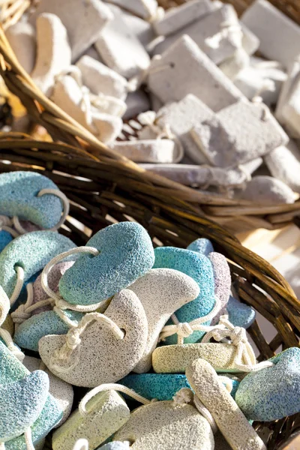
### The teal pumice stone seen at [109, 264] length? A rough figure will do. Write numbers in words.
Eight centimetres.

### check: width of the heart-shaped pumice stone seen at [101, 346] < 3 centimetres?
No.

### Need depth of the teal pumice stone seen at [109, 264] from the camera. A rough figure will do. Write numbers in words.
Sixty-three centimetres.

